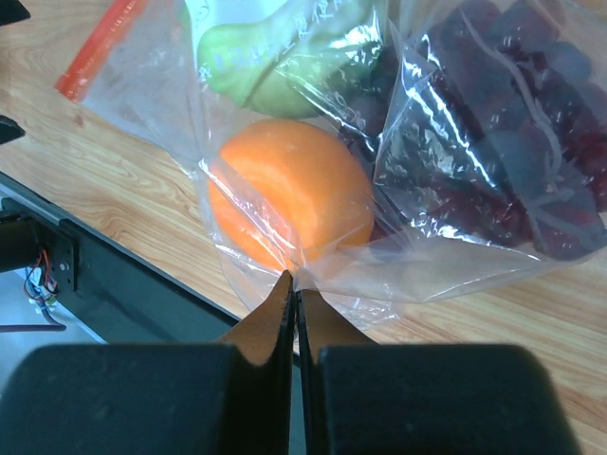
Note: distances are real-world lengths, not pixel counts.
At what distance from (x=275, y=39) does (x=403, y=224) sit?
11.0 cm

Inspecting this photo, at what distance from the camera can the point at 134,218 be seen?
37.2 cm

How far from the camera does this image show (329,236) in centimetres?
16.1

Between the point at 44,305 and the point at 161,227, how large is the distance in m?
0.306

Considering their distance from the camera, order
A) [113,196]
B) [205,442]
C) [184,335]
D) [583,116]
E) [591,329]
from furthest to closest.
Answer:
[113,196]
[184,335]
[591,329]
[583,116]
[205,442]

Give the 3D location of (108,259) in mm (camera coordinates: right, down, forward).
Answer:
(-213, 37, 407)

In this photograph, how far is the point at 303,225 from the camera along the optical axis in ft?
0.521

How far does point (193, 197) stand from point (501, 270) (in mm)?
240

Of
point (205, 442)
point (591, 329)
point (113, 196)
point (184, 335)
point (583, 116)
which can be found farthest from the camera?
point (113, 196)

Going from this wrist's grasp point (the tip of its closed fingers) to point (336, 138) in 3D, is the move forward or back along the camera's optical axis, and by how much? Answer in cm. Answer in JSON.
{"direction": "forward", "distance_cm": 2.4}

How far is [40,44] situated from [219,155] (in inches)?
15.35

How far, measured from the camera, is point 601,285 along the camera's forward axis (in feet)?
0.562

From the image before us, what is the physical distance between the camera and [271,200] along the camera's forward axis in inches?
6.45

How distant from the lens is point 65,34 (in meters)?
0.381

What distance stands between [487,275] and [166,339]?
31.0 centimetres

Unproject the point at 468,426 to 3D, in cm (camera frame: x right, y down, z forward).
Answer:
(1.4, 1.6, 3.0)

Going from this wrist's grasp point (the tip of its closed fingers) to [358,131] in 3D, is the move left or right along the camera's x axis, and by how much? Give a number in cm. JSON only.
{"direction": "right", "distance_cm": 2.9}

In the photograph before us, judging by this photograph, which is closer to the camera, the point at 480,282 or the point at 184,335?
the point at 480,282

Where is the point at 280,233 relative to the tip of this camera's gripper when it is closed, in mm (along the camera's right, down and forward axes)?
(-7, -17, 14)

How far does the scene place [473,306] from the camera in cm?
20.5

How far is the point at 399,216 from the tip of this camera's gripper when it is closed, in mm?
57

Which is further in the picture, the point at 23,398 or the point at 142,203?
the point at 142,203

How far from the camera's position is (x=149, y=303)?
377mm

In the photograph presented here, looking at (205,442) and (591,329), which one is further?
(591,329)

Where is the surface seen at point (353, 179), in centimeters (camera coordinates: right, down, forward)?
(2.4, -2.1, 16.6)

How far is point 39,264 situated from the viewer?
0.479m

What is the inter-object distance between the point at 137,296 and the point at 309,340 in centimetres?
36.0
